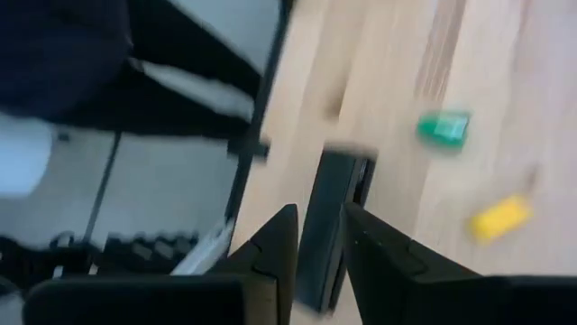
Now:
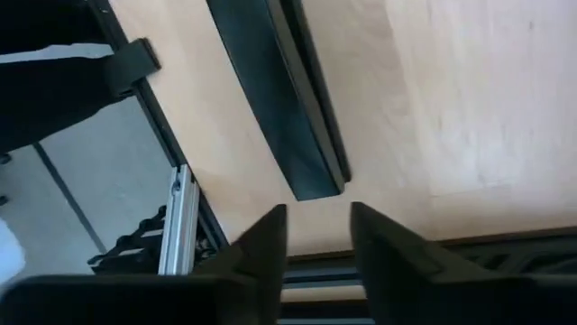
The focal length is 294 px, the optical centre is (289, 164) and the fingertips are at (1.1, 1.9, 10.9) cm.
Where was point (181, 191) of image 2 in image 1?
[218, 238]
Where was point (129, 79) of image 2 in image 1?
[242, 150]
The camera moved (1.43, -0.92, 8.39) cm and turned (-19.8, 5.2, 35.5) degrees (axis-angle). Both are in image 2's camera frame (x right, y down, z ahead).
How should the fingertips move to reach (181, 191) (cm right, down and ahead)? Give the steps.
In image 1: (218, 238)
Lens distortion: small
With the camera's turn undone = (218, 238) rotated by (19.8, -5.2, -35.5) degrees = (220, 176)
Parallax in x = 220 - 181 = 39 px
Pixels from centre = 220 - 289 = -69 px
Depth = (focal length · move right - pixels from centre · move ahead) / parallax = (294 · 1.43 - (-69) · 8.39) / 39 = (420.42 - (-578.91)) / 39 = 999.33 / 39 = 25.6 cm
Right of the camera = (x - centre x) · depth / focal length = (181 - 289) · 25.6 / 294 = -9.4 cm
Down from the camera = (y - centre y) · depth / focal length = (191 - 164) · 25.6 / 294 = 2.4 cm
From the fingertips = (right, down, depth) - fingertips = (-9.4, 2.4, 25.6) - (1.1, 1.9, 10.9) = (-10.5, 0.5, 14.7) cm
Would closing now pinch that exact spot? no
